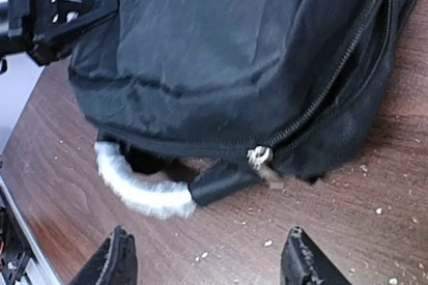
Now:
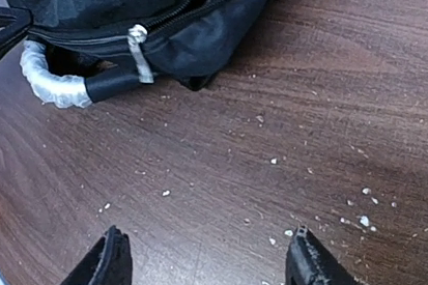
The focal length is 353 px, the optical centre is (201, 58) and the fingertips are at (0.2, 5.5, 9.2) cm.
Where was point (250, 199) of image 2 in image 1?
[355, 249]
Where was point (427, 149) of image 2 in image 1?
out of view
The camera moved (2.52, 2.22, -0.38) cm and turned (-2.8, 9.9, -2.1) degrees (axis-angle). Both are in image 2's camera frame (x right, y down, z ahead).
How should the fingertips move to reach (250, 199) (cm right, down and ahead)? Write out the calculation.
Match in image 1: (355, 249)
Lens distortion: too large to triangulate
Depth ~ 18.4 cm
Right of the camera ~ 2.7 cm
Down from the camera ~ 7.9 cm
Offset = (right, down, depth) - fingertips = (2.7, 7.9, 18.4) - (0.2, 5.5, 9.2) = (2.5, 2.4, 9.2) cm
Is that point where the fingertips would close? no
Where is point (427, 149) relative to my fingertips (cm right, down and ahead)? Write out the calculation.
Match in image 1: out of view, so can't triangulate
Depth ~ 14.9 cm
Right of the camera ~ 11.5 cm
Down from the camera ~ 4.7 cm
Offset = (right, down, depth) - fingertips = (11.5, 4.7, 14.9) - (0.2, 5.5, 9.2) = (11.3, -0.8, 5.7) cm
Is that point where the fingertips would close? no
